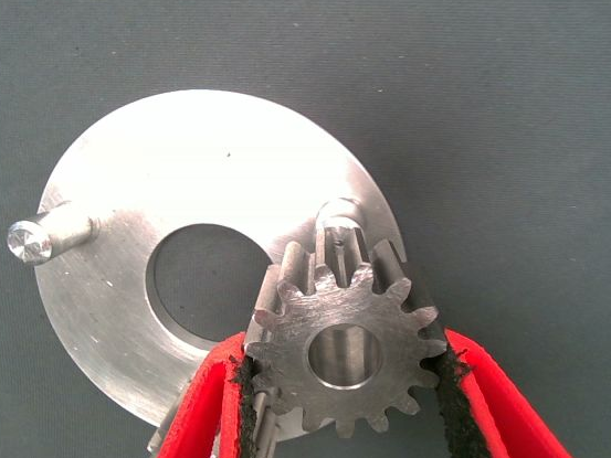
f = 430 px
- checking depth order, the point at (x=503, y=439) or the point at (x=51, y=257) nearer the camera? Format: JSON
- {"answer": "point at (x=503, y=439)"}
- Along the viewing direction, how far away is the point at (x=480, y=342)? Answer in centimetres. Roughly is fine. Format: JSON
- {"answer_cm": 15}
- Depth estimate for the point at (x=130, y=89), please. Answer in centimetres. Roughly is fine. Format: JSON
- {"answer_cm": 14}
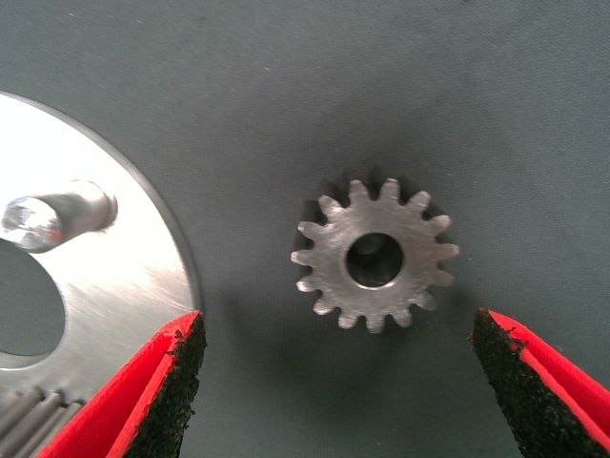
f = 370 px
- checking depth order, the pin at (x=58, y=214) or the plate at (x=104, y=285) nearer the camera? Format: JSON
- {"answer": "pin"}
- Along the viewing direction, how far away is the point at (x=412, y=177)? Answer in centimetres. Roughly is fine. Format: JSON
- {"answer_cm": 11}
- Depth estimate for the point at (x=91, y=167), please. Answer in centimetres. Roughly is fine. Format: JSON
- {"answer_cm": 11}
